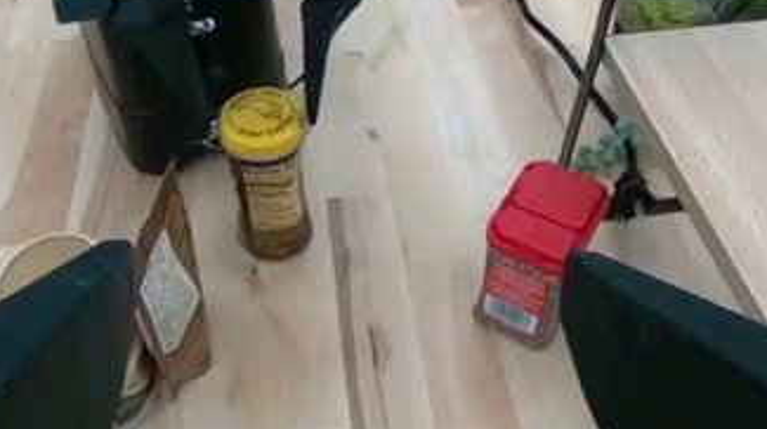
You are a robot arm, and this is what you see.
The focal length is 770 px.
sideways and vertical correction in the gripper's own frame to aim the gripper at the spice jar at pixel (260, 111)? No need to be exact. 2 centimeters to the left, then 7 centimeters down
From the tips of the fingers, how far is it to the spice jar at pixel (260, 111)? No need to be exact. 32 centimeters
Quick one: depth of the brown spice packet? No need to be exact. 38 centimeters
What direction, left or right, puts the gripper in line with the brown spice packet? left
